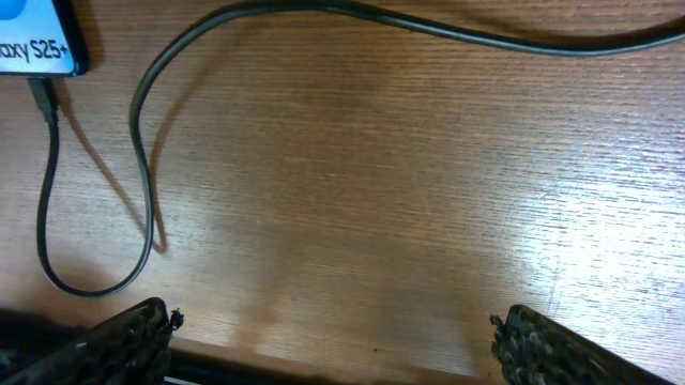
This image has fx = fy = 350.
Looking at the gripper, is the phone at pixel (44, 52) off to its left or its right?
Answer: left
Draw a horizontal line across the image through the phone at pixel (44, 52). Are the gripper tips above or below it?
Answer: below
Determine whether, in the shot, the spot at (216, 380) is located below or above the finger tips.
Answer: below
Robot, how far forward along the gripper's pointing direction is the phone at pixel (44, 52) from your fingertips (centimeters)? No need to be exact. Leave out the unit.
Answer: 12
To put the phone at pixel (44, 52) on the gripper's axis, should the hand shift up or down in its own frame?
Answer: up
